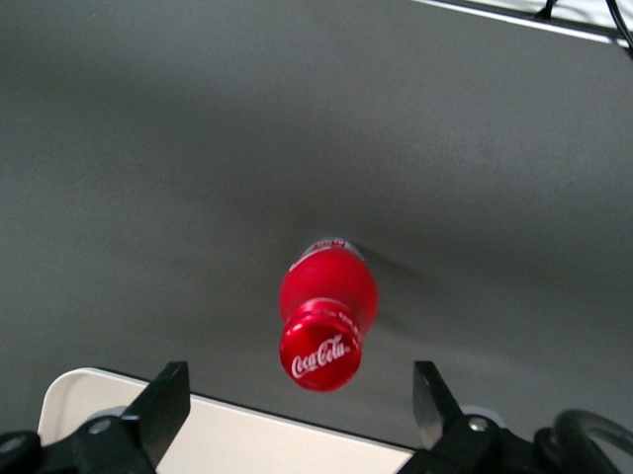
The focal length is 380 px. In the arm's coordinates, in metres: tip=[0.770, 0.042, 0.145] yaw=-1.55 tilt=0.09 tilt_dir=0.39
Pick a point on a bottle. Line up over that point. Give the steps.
Bottle: at (328, 293)
Where the gripper would land: (316, 294)
Gap right in the picture ≈ 0.014 m
Gap up in the picture ≈ 0.032 m
Picture right, in the arm's axes = (cos(yaw), sin(yaw)) = (cos(-1.55), sin(-1.55)) = (0.021, -1.000)
Picture up, in the arm's axes = (-sin(yaw), cos(yaw)) = (1.000, 0.021)
Move = gap right × picture right + gap up × picture up = 0.014 × (0.021, -1.000) + 0.032 × (1.000, 0.021) = (0.032, -0.013) m
New position = tip + move = (0.770, 0.042) + (0.032, -0.013) = (0.802, 0.029) m
Length of the move = √(0.032² + (-0.013)²) = 0.035 m
Lined up to begin with (within 0.02 m)? 0.035 ≥ 0.02, so no
